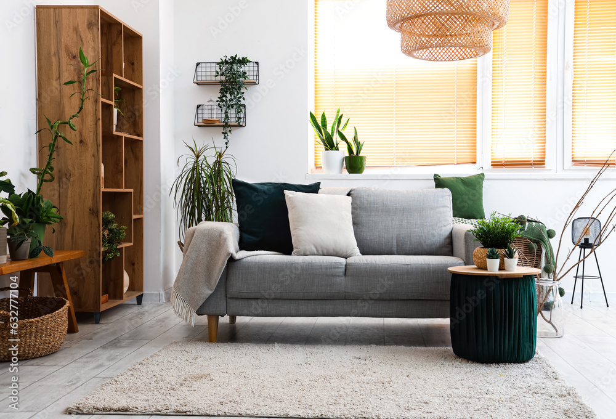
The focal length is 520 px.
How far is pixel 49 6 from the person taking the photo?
10.8 ft

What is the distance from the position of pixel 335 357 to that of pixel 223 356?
0.53 meters

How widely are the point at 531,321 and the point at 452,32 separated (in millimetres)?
1487

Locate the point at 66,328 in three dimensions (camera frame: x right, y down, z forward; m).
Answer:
(-1.25, 0.62, 2.70)

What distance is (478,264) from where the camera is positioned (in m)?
2.49

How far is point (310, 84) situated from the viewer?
4500 mm

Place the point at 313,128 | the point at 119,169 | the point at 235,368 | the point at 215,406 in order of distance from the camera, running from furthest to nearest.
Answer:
the point at 313,128 → the point at 119,169 → the point at 235,368 → the point at 215,406

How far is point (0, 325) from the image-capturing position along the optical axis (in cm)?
238

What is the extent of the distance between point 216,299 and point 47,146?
1.53 meters

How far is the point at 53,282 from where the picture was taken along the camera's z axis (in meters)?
3.01

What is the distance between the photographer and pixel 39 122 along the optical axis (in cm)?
326

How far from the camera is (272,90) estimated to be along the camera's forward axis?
4348mm

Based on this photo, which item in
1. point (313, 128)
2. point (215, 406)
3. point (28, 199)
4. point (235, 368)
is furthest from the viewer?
point (313, 128)

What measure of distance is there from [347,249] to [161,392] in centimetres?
133

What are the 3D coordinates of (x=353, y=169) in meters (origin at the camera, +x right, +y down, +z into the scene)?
(0.38, -0.33, 4.31)

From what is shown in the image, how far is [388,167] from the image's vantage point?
4566mm

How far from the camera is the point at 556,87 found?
421 centimetres

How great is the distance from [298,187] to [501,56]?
2.26m

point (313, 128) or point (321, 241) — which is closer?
point (321, 241)

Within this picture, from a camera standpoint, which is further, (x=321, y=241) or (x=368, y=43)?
(x=368, y=43)

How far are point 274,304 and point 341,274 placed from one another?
39 centimetres

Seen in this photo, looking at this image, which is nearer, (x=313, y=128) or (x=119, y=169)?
(x=119, y=169)

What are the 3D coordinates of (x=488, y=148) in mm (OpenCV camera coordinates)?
(1502, -506, 4352)
